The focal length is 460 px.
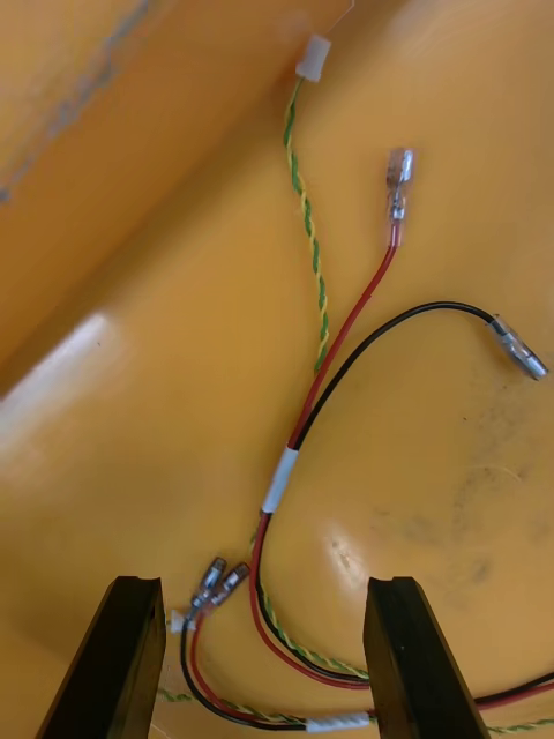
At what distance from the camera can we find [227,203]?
4.61 inches

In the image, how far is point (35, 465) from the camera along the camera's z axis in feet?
0.456

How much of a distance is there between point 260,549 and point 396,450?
0.054 metres

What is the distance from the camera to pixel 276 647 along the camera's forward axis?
0.526 feet

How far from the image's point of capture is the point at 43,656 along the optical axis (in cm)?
16.2

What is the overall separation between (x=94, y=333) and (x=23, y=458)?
4.7cm

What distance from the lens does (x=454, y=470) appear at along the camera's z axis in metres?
0.142

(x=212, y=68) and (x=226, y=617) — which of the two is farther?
(x=226, y=617)

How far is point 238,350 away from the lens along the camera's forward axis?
5.08 inches

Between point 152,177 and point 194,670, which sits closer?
point 152,177

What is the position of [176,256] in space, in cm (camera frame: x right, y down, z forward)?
(-2.4, -3.0, 12.1)

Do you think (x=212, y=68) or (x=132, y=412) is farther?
(x=132, y=412)

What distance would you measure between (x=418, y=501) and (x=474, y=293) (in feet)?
0.220

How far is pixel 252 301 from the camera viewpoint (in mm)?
125

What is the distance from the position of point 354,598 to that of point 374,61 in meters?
0.161

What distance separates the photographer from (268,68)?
0.314ft

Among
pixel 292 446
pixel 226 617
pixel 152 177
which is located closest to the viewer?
pixel 152 177

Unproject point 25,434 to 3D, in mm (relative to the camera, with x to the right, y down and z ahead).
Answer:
(-72, 20, 136)

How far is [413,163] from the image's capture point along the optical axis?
4.50 inches

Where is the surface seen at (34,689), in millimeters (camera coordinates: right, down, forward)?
(-81, 111, 156)

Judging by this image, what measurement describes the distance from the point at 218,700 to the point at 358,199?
0.598 feet

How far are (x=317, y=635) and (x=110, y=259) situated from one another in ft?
0.473

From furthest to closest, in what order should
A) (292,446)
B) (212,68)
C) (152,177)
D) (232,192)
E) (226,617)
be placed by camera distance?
(226,617) > (292,446) > (232,192) > (152,177) > (212,68)
